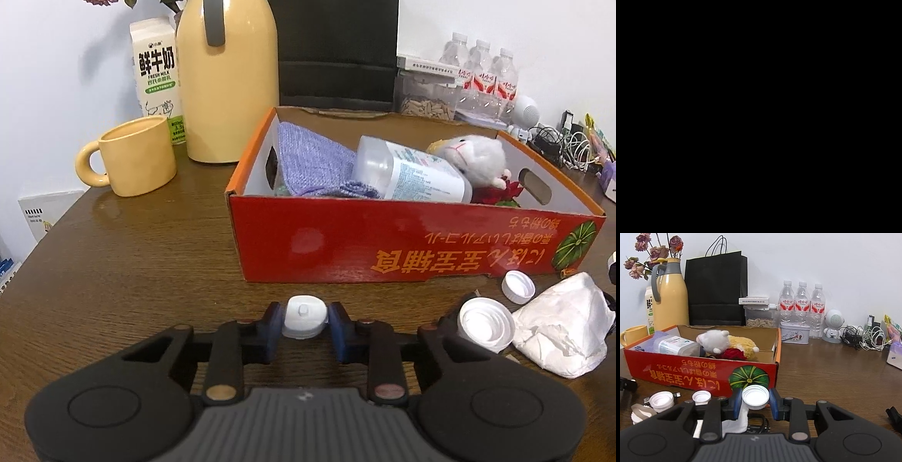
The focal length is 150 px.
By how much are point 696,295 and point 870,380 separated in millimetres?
640

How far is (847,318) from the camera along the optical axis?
1.975 feet

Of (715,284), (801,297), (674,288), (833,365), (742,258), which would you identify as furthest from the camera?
(801,297)

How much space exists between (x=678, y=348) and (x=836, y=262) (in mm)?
662

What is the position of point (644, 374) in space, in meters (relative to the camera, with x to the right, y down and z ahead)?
(-0.236, 0.052, 0.242)

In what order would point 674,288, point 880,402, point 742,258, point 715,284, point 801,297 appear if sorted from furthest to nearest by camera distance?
point 801,297 → point 715,284 → point 742,258 → point 674,288 → point 880,402

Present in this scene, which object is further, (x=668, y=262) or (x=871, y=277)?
(x=871, y=277)

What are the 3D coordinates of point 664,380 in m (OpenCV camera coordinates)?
(-0.177, 0.059, 0.237)

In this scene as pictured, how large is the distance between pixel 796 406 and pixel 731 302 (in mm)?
502

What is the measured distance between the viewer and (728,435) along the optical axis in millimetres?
54

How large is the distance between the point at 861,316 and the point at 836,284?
0.19 m

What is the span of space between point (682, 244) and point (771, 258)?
361 millimetres

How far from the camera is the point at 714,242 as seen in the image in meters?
0.56

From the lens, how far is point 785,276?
0.58 meters

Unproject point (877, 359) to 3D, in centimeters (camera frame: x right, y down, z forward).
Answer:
(41.1, 3.4, 42.4)

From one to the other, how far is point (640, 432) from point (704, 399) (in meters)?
0.17

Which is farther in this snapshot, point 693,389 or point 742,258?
point 742,258

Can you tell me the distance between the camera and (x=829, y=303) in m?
0.59

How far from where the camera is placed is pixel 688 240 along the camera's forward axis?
55.7 cm

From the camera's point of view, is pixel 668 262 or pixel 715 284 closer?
pixel 668 262

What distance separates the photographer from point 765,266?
58.0 cm

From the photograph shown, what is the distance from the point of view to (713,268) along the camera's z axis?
1.650ft

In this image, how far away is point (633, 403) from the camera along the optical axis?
0.18 meters
